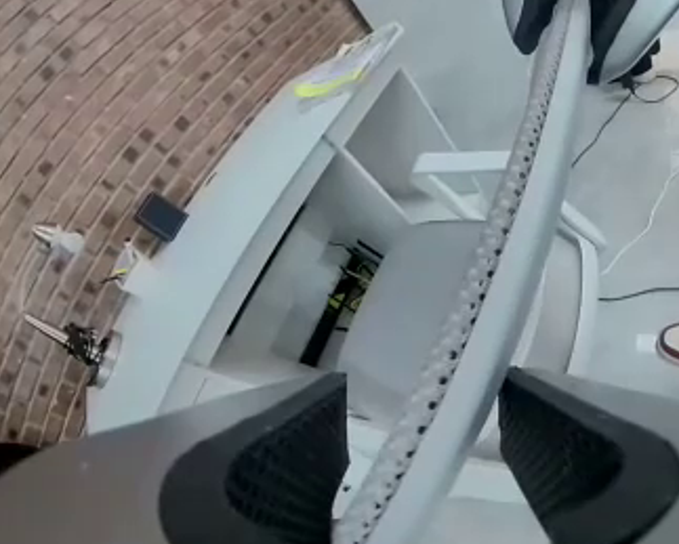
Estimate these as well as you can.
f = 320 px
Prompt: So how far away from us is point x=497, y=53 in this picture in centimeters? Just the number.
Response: 102.6

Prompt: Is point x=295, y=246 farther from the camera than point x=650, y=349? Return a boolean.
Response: True

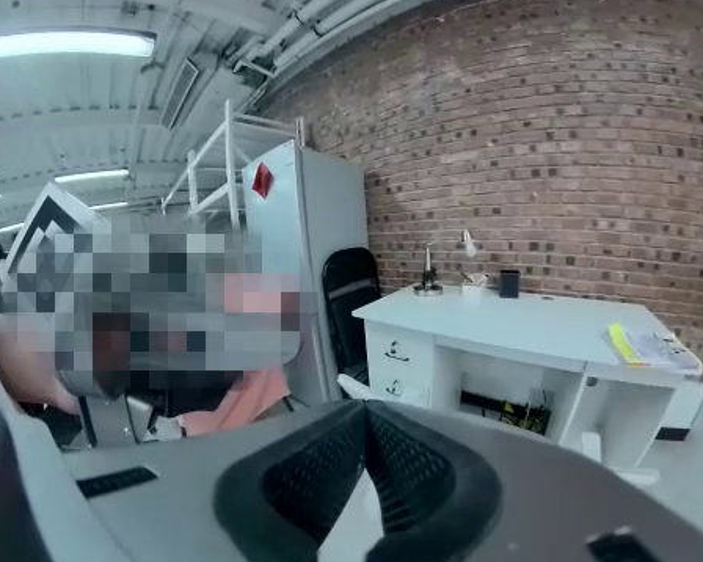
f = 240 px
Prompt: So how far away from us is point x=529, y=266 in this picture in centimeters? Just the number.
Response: 97.7

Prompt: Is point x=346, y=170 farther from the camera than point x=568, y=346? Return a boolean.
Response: True

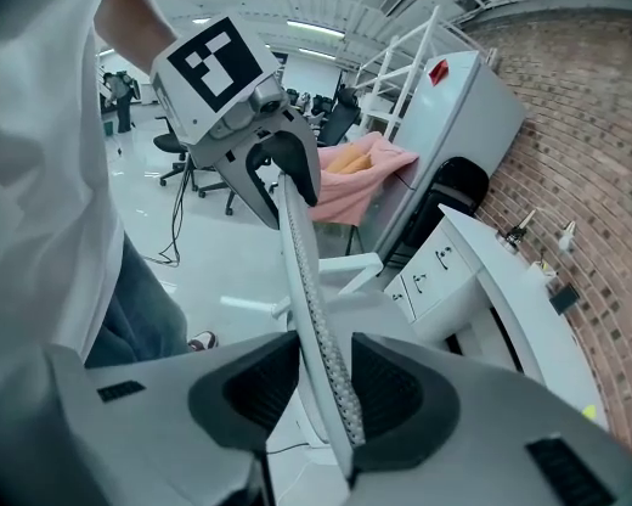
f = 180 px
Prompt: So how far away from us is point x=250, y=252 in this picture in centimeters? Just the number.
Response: 124.4

